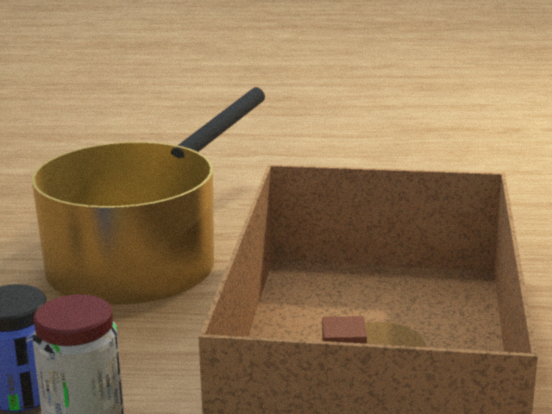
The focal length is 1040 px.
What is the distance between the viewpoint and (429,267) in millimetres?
1179

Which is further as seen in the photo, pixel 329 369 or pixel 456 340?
pixel 456 340

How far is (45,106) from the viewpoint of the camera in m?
1.765

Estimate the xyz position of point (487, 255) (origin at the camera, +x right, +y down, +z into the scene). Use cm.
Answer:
(23.7, 5.5, 116.4)

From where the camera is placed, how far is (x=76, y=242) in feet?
3.590

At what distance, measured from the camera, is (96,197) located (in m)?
1.260

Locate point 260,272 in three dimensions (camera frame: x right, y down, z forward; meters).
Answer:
(-0.016, 0.071, 1.114)

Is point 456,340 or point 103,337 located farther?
point 456,340

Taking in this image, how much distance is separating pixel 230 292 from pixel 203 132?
0.374 metres

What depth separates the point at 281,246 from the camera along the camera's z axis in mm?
1194

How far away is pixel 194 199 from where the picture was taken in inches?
43.79

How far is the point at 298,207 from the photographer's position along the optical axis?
117.2cm

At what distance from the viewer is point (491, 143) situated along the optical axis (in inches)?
61.63

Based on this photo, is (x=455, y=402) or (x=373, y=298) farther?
(x=373, y=298)

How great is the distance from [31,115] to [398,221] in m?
0.798

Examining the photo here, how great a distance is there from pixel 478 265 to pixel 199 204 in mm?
321

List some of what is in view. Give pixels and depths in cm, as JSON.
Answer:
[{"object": "pot", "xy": [134, 235], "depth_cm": 108.4}]

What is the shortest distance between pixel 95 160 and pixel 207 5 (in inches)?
51.37
